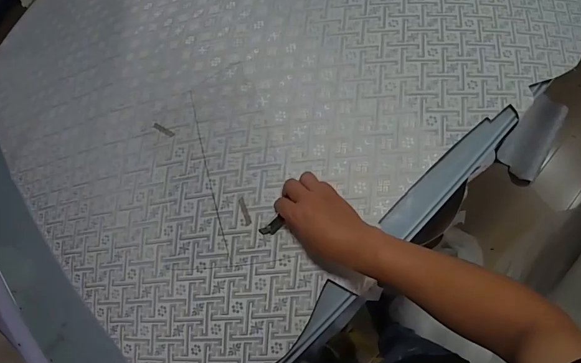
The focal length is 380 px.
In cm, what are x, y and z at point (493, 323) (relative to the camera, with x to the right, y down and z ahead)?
(21.6, 14.6, 34.5)

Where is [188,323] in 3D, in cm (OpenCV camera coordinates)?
(-16.7, 22.0, 56.7)

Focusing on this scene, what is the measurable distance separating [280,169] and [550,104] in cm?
141.8

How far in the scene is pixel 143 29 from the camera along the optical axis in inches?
28.36

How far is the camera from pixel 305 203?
1.629 ft

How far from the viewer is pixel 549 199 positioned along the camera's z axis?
4.256 ft

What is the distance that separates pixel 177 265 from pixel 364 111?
0.38 meters

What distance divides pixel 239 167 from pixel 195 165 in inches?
3.10

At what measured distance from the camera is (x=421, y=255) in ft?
1.36

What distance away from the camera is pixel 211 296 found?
0.57 meters

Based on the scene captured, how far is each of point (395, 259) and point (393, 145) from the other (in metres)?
0.20

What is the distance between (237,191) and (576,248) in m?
1.32

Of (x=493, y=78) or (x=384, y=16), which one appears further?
(x=384, y=16)

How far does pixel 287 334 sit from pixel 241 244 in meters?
0.15

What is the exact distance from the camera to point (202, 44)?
2.223 ft

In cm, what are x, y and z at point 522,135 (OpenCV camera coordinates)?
(95.2, -22.8, 138.4)

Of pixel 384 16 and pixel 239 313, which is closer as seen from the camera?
pixel 239 313

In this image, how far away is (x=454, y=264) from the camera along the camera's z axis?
0.39 metres

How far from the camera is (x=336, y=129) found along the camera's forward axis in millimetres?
591

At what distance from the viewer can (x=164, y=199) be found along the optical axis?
2.036ft
